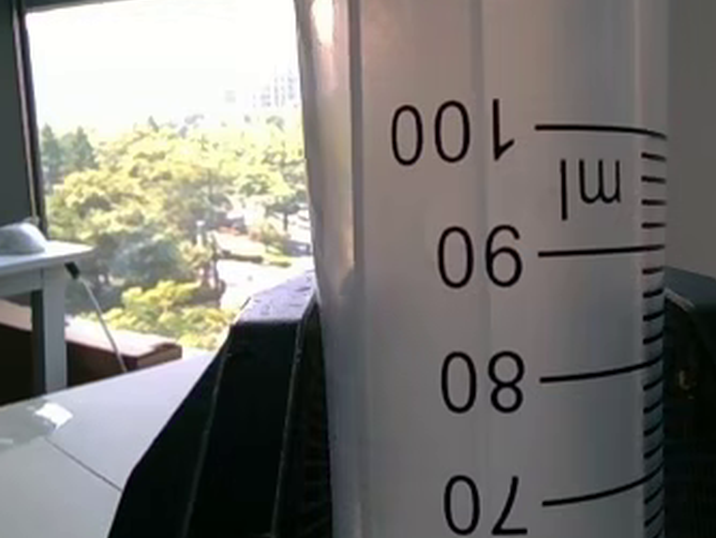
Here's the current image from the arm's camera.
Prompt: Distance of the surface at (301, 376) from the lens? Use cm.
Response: It's about 7.3 cm away.

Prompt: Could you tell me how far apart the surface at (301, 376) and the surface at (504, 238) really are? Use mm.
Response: They're about 21 mm apart.

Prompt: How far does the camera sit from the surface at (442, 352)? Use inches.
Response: That's 2.7 in.

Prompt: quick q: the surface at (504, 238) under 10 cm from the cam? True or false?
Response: True.

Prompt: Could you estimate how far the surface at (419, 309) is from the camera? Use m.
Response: 0.070 m from the camera.

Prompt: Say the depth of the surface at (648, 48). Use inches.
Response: Close to 2.8 in.

